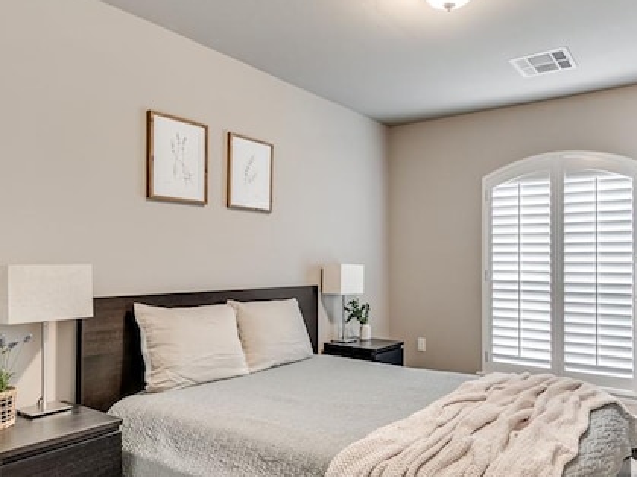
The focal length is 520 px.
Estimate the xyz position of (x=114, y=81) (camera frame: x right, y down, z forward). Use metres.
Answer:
(-1.08, -0.84, 3.01)

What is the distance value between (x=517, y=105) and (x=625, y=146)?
3.18 feet

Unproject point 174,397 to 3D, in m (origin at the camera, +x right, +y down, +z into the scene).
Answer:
(-0.68, 0.76, 2.49)

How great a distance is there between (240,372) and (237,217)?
115 centimetres

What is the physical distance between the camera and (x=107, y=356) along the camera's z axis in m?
2.78

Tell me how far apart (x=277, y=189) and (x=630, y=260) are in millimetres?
2741

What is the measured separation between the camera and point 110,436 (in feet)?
7.42

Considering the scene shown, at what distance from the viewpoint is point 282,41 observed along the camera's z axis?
3.34m

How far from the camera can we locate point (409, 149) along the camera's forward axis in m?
5.07

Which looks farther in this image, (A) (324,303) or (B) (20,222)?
(A) (324,303)

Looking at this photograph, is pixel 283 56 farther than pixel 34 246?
Yes

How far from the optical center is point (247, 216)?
3701 mm

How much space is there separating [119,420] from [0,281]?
0.75 metres

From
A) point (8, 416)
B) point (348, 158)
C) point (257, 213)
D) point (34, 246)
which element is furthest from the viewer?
point (348, 158)

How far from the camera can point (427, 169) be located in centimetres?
494

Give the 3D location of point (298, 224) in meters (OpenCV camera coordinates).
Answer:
(-0.14, -0.11, 4.10)

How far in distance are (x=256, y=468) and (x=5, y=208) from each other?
169 centimetres

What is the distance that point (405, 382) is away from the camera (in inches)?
106

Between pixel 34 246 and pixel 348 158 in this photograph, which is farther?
pixel 348 158

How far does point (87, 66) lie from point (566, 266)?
3.57m

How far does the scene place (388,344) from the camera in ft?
13.5

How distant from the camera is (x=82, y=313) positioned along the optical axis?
2451 millimetres

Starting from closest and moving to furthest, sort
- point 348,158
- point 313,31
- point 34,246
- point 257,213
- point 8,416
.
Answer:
point 8,416 < point 34,246 < point 313,31 < point 257,213 < point 348,158
